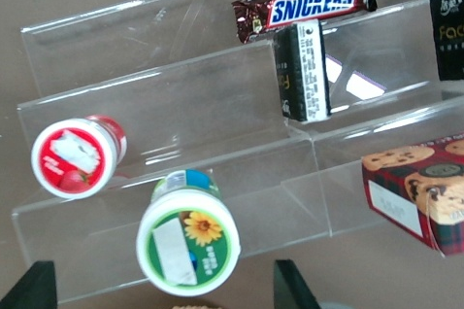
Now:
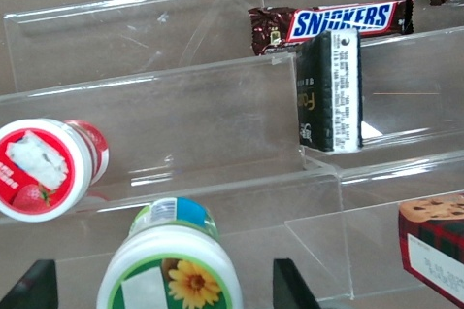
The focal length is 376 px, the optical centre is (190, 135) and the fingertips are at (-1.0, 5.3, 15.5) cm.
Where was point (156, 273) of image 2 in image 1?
[175, 222]
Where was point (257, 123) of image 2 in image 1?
[246, 102]
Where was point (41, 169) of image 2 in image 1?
[79, 158]
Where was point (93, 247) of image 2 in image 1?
[125, 214]
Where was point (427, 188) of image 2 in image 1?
[388, 143]
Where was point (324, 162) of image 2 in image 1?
[302, 130]
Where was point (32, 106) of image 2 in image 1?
[58, 107]
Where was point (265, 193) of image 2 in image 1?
[255, 160]
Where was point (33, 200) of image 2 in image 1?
[75, 182]
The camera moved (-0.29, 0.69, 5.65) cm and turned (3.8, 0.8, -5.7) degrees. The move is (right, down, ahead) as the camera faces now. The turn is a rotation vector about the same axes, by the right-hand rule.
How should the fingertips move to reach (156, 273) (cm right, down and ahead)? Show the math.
Match in image 1: (175, 222)
Lens distortion: small
Without the rotation = (175, 222) rotated by (-3.8, -0.8, 5.7) degrees = (159, 247)
Shift in y = 247 - 273 = -26 px
Pixels from centre = 247 - 135 = 112 px
Depth = (focal length * move down - pixels from centre * move ahead) / shift = (376 * 0.69 - 112 * 5.65) / (-26) = (259.44 - 632.8) / (-26) = -373.36 / (-26) = 14.4 cm
Right of the camera = (x - centre x) * depth / focal length = (156 - 190) * 14.4 / 376 = -1.3 cm
Down from the camera = (y - centre y) * depth / focal length = (273 - 135) * 14.4 / 376 = 5.3 cm
Offset = (right, down, depth) - fingertips = (-1.3, 5.3, 14.4) - (-1.0, 5.3, 15.5) = (-0.3, 0.0, -1.1) cm
Between the fingers? yes
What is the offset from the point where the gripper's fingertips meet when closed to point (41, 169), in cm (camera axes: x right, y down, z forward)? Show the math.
Match in image 1: (79, 158)
Lens distortion: small
Without the rotation = (79, 158) rotated by (-3.8, -0.8, 5.7) degrees = (70, 172)
Shift in x = 70 - 41 = 29 px
Pixels from centre = 70 - 190 = -120 px
Depth = (focal length * move right - pixels from centre * move ahead) / shift = (376 * (-0.29) - (-120) * 5.65) / 29 = (-109.04 - (-678)) / 29 = 568.96 / 29 = 19.6 cm
Right of the camera = (x - centre x) * depth / focal length = (41 - 190) * 19.6 / 376 = -7.8 cm
Down from the camera = (y - centre y) * depth / focal length = (169 - 135) * 19.6 / 376 = 1.8 cm
Offset = (right, down, depth) - fingertips = (-7.8, 1.8, 19.6) - (-1.0, 5.3, 15.5) = (-6.8, -3.5, 4.1) cm
Between the fingers? no
